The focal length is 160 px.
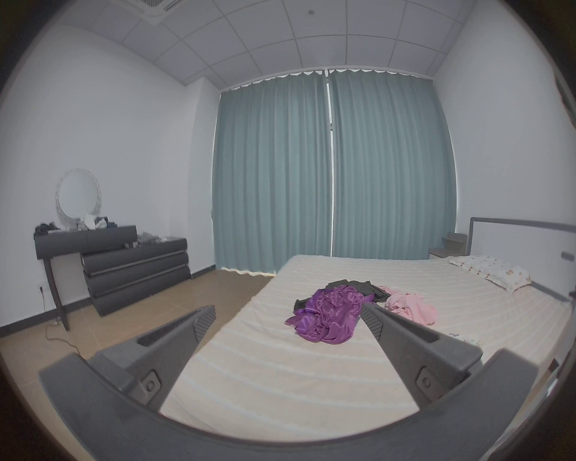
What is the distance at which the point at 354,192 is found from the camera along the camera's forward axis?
1.662 m

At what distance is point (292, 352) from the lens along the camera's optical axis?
39.9 centimetres

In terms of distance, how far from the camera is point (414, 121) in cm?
134.2

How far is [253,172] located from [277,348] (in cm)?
195.4

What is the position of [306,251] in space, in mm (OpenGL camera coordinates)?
(239, -256, -1867)

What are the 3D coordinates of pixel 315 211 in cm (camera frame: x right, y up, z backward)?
(33.3, 22.7, -179.6)

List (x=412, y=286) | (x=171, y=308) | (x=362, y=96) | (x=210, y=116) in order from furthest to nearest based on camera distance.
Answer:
(x=210, y=116)
(x=362, y=96)
(x=171, y=308)
(x=412, y=286)

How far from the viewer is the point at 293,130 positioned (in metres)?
1.754

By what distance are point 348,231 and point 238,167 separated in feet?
5.387

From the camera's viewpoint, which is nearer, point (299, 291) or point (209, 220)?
point (299, 291)

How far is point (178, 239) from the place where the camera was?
5.453ft

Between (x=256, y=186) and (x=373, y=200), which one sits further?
(x=256, y=186)

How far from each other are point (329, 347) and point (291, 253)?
152.1cm

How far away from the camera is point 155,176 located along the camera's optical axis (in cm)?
146.1

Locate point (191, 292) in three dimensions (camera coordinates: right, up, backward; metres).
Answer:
(-1.070, -0.690, -1.503)

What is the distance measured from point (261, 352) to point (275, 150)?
2.009m

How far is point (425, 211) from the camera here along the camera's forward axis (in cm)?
146.7

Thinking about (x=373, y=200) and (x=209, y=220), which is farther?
(x=209, y=220)

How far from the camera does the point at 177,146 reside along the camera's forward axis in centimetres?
163.5

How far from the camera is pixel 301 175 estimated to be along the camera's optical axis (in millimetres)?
1794

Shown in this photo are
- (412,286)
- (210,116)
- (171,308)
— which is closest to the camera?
(412,286)

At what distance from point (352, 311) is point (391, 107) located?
7.582 ft

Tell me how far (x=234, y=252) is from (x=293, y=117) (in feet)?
6.554
